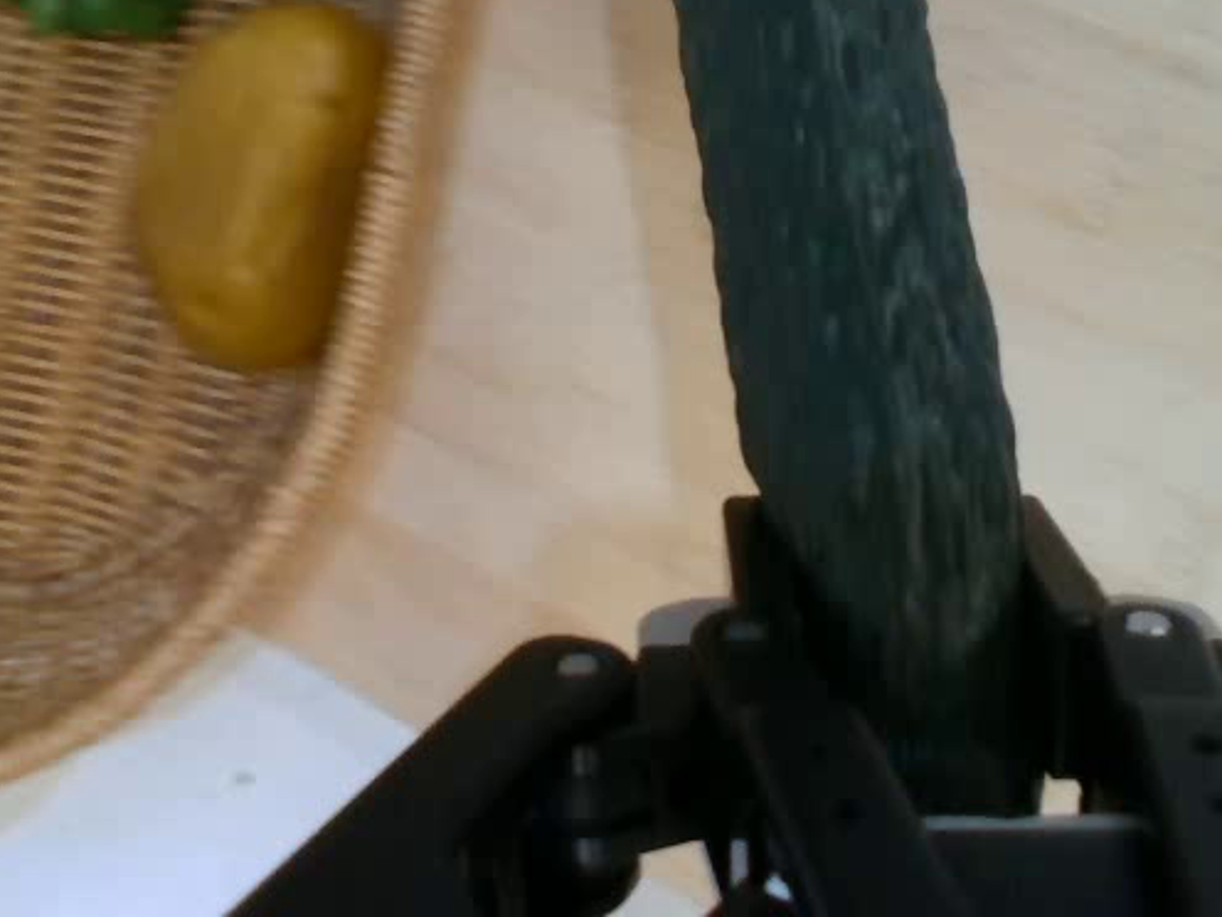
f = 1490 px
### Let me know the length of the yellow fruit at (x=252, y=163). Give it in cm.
8.7 centimeters

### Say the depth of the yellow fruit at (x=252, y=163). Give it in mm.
347 millimeters

